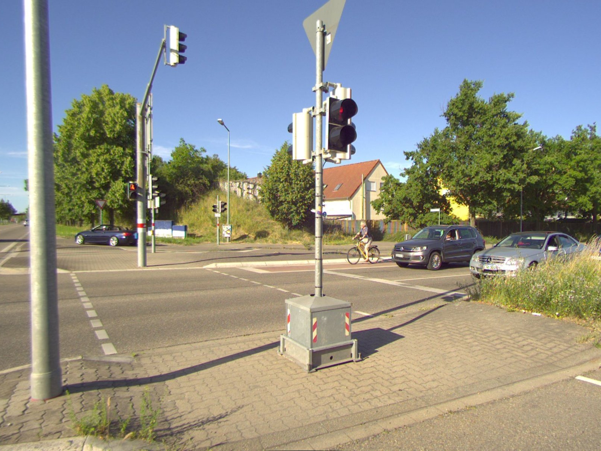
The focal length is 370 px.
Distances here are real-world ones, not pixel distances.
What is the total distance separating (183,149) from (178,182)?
10085 millimetres

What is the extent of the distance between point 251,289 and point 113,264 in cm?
700

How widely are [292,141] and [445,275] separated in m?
8.92

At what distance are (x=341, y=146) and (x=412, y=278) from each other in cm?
782

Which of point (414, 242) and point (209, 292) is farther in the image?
point (414, 242)

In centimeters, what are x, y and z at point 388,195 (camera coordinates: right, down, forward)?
(863, -277, 3615)

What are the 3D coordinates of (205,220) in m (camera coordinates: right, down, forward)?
(-8.20, -0.41, 32.14)

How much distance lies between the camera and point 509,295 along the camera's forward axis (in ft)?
21.1

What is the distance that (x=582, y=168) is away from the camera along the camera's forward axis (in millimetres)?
33932

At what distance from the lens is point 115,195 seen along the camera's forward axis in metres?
30.2

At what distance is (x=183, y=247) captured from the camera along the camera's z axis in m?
22.2

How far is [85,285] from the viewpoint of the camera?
29.2 ft

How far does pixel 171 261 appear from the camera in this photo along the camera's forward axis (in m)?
14.4

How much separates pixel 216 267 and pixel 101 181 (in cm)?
2246

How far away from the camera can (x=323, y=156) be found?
4.01 meters

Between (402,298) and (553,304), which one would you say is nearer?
(553,304)

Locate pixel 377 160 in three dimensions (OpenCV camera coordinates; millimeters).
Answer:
(11744, -9424, 55934)

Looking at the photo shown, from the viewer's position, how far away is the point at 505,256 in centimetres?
872

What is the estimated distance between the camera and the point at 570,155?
110 feet

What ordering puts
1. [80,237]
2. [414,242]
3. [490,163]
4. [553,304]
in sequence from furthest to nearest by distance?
[490,163], [80,237], [414,242], [553,304]

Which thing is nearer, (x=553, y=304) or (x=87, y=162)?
(x=553, y=304)

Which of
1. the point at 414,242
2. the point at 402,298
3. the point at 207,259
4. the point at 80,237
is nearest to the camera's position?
the point at 402,298

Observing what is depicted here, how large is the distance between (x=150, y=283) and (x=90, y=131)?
1028 inches
